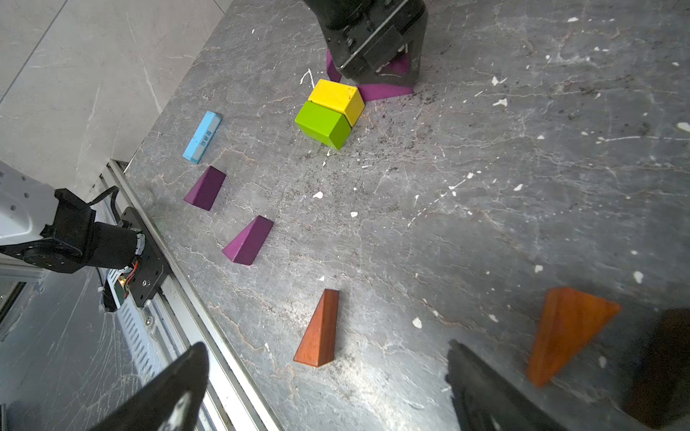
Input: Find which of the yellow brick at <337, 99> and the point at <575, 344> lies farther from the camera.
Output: yellow brick at <337, 99>
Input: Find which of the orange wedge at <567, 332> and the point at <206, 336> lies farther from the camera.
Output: point at <206, 336>
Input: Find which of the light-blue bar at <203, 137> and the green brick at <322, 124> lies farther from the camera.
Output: light-blue bar
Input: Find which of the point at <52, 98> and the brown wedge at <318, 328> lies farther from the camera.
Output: point at <52, 98>
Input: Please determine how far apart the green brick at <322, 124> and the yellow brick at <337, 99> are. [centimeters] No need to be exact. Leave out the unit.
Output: 3
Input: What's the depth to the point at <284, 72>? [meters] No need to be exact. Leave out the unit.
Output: 0.38
